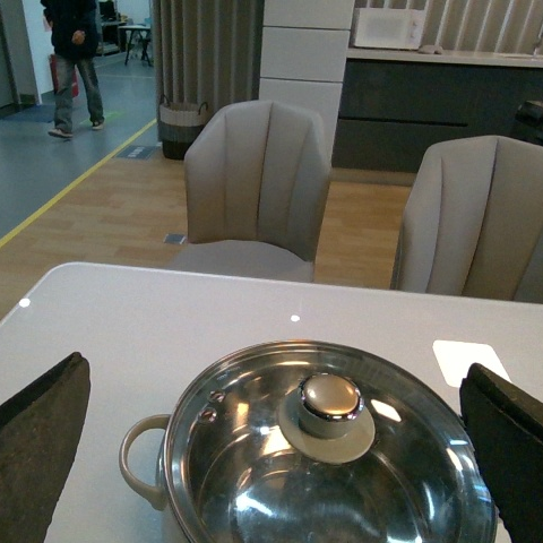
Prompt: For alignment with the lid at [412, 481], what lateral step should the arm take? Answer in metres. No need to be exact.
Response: 0.14 m right, roughly.

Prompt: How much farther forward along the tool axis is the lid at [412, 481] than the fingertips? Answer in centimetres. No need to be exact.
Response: The lid at [412, 481] is 16 cm ahead.

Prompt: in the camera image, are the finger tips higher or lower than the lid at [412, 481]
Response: In the camera image, the finger tips appear higher than the lid at [412, 481].

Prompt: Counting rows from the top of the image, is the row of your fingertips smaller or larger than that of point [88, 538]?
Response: The row number is smaller for the fingertips.

